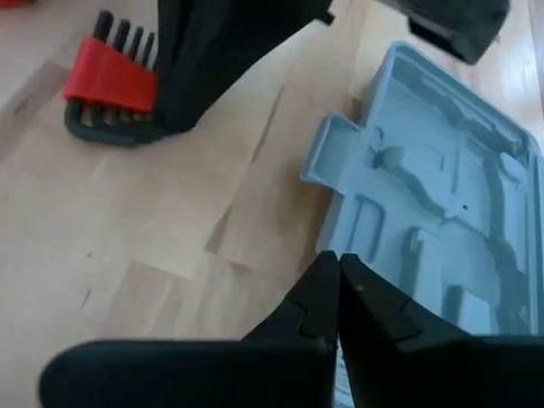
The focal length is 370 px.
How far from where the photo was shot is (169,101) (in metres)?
0.155

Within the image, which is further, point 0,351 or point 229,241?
point 229,241

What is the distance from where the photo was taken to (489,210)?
20.7 centimetres

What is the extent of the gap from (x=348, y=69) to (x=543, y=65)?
0.243 metres

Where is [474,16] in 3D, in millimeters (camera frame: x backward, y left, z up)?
(-100, -58, 54)

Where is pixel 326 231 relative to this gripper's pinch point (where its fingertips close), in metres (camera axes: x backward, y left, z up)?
(-0.042, -0.002, 0.009)

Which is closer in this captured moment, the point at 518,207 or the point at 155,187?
the point at 155,187

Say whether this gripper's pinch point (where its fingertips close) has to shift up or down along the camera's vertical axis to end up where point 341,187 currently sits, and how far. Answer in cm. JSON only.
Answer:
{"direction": "up", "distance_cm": 2.7}

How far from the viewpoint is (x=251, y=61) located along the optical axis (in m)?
0.156

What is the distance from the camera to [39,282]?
0.417ft

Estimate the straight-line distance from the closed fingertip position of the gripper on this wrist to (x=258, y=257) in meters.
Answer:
0.055

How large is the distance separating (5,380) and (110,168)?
0.077 m

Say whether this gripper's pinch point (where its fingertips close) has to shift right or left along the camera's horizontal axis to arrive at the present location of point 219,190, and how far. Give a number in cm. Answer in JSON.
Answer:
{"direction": "left", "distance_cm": 4.3}

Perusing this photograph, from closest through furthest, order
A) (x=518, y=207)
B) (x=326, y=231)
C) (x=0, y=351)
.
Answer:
1. (x=0, y=351)
2. (x=326, y=231)
3. (x=518, y=207)

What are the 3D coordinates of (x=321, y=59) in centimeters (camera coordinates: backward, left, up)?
(-22.0, -3.0, 8.7)

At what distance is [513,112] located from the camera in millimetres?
276

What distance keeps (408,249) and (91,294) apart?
132mm

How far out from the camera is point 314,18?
0.471 ft

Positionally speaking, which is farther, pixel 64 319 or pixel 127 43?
pixel 127 43

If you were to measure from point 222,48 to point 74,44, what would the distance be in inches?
2.78

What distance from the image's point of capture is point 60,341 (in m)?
0.123

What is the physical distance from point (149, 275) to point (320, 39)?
0.570 ft

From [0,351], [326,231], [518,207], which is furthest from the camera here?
[518,207]

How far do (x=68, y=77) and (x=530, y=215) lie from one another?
251 mm

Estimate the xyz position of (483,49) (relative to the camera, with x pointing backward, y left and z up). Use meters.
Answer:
(-0.116, -0.070, 0.052)

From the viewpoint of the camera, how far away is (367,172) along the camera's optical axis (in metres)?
0.183

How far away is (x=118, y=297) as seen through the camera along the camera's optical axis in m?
0.133
